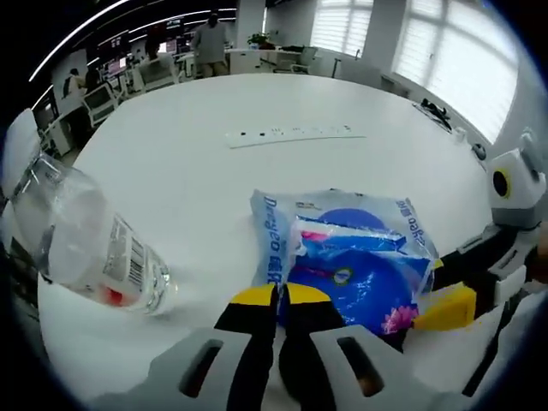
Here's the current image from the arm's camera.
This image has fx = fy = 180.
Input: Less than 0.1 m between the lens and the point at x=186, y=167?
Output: No
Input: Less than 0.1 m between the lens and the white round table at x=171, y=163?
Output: No
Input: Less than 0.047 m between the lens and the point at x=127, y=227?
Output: No
